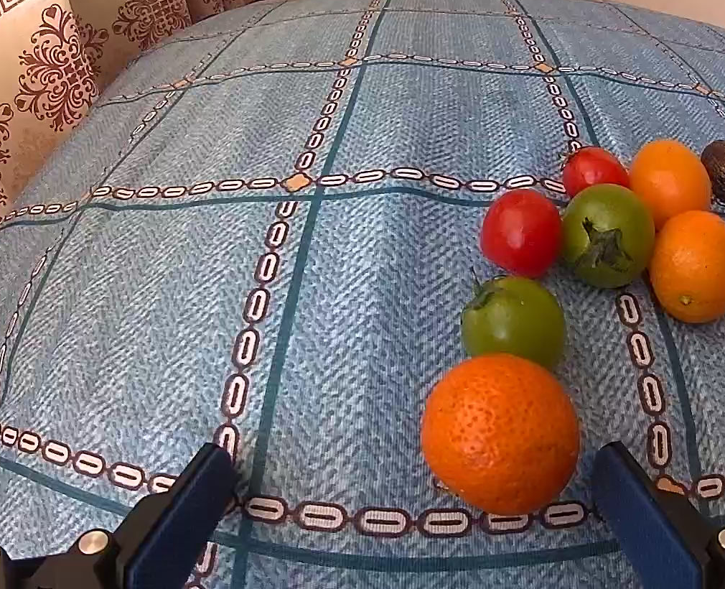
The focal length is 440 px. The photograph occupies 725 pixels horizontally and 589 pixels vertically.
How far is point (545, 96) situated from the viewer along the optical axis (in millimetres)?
223

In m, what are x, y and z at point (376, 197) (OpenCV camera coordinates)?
(0.005, -0.039, 0.173)

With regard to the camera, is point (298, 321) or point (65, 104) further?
point (65, 104)

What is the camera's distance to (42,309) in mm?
159

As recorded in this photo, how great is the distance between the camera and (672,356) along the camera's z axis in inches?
4.55

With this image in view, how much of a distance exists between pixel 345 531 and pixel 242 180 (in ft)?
0.50

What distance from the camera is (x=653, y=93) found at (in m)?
0.22

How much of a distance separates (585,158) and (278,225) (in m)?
0.12

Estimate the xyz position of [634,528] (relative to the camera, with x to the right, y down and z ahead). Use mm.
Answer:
(56, 48, 69)

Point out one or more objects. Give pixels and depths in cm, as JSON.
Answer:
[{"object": "blue patterned cloth", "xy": [307, 321], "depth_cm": 14.1}, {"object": "orange", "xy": [501, 432], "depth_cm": 8.0}]

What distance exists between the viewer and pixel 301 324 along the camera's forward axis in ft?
0.46

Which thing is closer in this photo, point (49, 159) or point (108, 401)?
point (108, 401)

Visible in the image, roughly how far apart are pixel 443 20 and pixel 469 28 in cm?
2.7

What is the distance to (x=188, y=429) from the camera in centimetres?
12.2

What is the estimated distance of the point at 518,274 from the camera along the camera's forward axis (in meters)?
0.14

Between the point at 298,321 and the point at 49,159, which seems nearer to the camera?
the point at 298,321

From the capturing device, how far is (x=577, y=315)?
133mm

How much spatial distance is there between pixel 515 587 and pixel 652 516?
41mm
